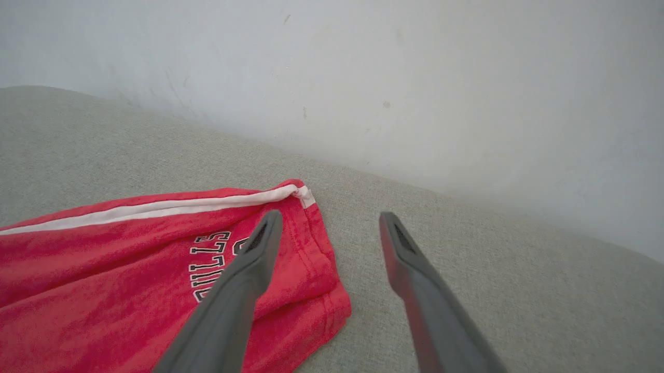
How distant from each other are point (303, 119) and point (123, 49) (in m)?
0.359

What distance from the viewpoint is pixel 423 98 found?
338mm

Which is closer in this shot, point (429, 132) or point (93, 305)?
point (93, 305)

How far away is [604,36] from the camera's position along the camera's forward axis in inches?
9.22

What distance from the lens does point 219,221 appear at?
217 millimetres

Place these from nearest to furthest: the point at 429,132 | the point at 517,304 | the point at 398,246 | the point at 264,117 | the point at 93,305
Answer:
the point at 398,246 → the point at 93,305 → the point at 517,304 → the point at 429,132 → the point at 264,117

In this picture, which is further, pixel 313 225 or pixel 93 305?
pixel 313 225

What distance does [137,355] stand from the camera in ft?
0.481

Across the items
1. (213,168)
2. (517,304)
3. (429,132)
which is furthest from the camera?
(429,132)

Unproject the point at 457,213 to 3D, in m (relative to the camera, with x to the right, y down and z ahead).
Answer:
(0.149, 0.033, 0.298)

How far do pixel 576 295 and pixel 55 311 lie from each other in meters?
0.421

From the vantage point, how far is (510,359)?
185 mm

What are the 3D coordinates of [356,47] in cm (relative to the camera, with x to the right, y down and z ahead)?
(3.2, -17.6, 32.2)

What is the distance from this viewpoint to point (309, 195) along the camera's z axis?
261 mm

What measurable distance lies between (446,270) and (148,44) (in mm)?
558

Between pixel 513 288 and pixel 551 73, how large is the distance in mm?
236

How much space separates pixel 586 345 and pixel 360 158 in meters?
0.339

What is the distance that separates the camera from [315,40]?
1.090 ft

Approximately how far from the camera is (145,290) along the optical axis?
0.175m

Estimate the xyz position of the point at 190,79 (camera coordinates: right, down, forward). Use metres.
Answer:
(-0.247, -0.188, 0.442)

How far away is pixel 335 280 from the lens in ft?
0.652

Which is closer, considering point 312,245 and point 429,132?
point 312,245

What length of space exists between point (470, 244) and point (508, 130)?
0.560ft
